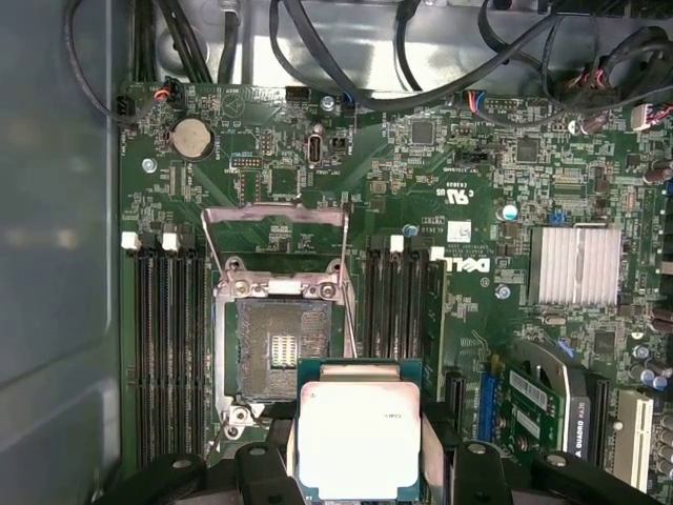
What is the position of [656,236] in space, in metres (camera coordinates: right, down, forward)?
(0.184, -0.012, 0.236)

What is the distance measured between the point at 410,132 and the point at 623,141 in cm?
12.1

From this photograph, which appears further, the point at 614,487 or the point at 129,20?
the point at 129,20

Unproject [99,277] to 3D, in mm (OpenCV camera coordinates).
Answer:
(-123, 10, 214)

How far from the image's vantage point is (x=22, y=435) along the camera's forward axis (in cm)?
16.2

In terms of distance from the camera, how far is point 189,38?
0.756 ft

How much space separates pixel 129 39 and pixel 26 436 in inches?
8.09

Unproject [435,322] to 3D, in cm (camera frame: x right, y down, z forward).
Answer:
(5.1, 3.3, 21.2)

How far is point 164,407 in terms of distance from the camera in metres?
0.233

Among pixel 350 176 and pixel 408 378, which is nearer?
pixel 408 378

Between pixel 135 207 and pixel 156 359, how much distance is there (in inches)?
3.34

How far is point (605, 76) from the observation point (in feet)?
0.721

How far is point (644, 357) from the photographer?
23.8 centimetres

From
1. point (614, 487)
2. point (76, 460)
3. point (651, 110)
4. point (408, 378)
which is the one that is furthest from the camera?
point (651, 110)

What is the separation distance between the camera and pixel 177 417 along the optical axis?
0.234m

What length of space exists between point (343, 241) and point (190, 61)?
0.133 meters

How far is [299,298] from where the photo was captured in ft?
0.745

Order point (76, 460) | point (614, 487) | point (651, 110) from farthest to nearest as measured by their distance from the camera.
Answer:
point (651, 110)
point (76, 460)
point (614, 487)

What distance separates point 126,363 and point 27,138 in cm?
12.8

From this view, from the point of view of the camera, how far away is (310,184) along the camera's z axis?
0.751 ft

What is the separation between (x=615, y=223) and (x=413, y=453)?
18.4cm

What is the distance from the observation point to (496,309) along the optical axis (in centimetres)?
23.6

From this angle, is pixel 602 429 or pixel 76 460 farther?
pixel 602 429
